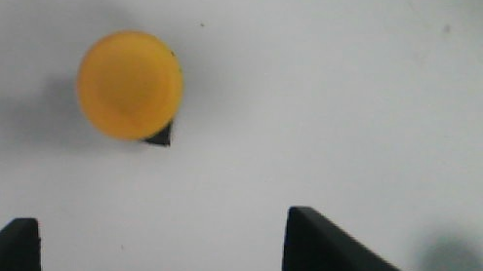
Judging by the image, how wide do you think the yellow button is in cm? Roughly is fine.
4 centimeters
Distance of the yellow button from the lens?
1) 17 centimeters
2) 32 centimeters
1) 17 centimeters
